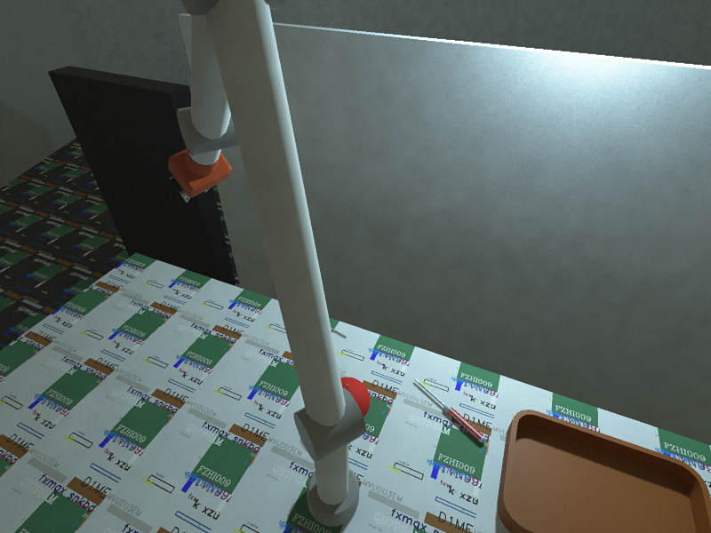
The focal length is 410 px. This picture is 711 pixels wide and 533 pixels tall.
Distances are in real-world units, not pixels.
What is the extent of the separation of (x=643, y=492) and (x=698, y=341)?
48.6 centimetres

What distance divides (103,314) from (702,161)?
113.4cm

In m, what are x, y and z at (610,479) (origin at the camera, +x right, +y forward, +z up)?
(0.365, 0.582, -0.305)

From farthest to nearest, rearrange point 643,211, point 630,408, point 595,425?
1. point 630,408
2. point 643,211
3. point 595,425

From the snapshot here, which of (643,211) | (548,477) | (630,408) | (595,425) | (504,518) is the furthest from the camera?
(630,408)

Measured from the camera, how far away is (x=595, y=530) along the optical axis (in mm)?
532

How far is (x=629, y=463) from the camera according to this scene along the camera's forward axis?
0.600 metres

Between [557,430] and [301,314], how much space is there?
0.499 meters

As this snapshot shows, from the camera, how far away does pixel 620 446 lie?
592 millimetres

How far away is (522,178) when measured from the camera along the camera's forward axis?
824 mm

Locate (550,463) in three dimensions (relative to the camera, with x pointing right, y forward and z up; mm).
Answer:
(287, 598, -290)

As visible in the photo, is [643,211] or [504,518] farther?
[643,211]

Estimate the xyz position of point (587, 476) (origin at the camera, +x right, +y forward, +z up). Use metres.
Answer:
(0.334, 0.584, -0.302)

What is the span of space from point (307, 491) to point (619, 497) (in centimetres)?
43.1

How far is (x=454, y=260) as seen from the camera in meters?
1.012

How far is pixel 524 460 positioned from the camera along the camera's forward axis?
0.601 meters

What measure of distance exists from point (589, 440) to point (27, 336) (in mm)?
995

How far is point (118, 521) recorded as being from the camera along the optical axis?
1.755ft

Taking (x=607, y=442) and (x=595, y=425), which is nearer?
(x=607, y=442)

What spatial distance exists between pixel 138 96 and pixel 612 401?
1835 mm

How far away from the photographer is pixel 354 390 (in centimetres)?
61.7

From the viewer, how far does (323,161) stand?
3.257 ft

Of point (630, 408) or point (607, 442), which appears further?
point (630, 408)
